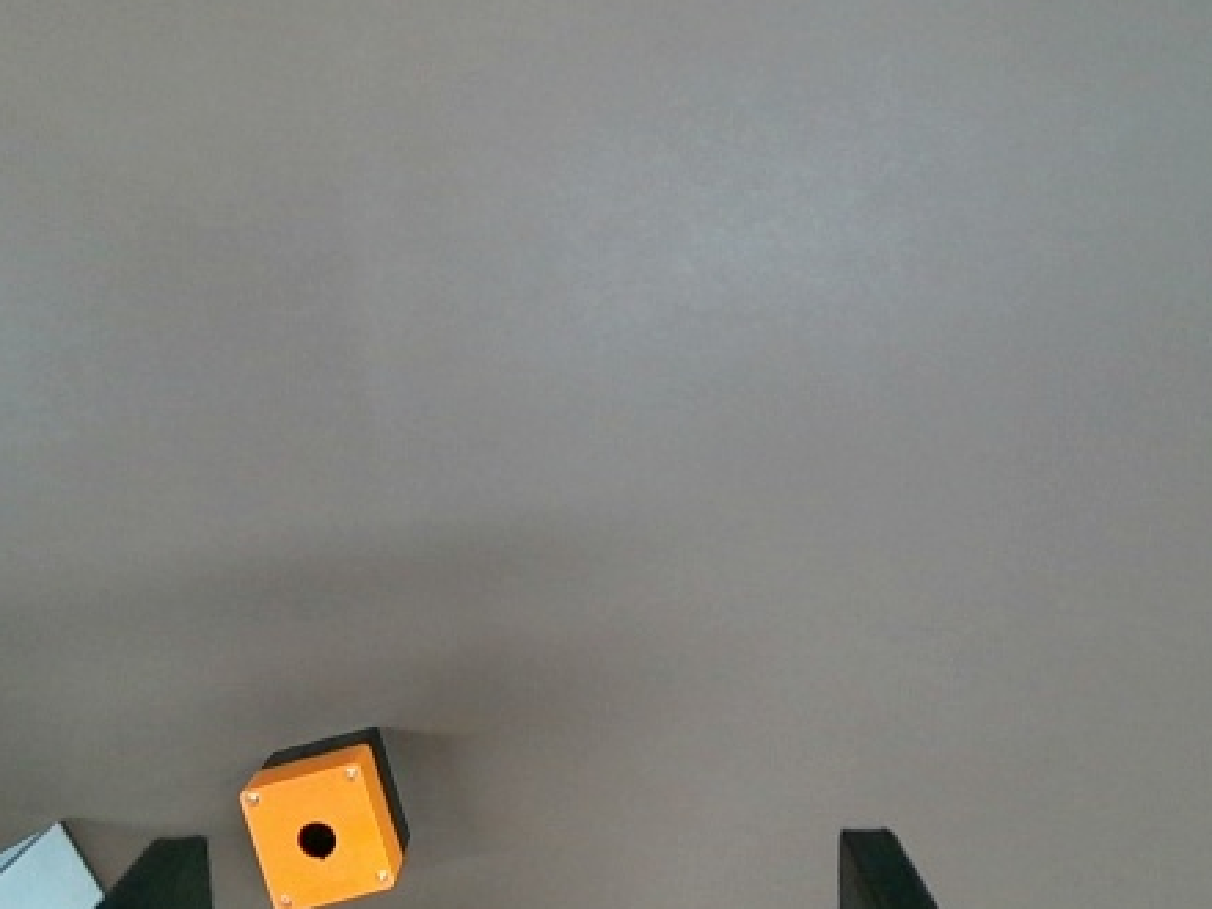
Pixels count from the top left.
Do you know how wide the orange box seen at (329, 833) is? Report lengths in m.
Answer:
0.083 m.
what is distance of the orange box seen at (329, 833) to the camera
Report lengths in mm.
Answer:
618 mm.
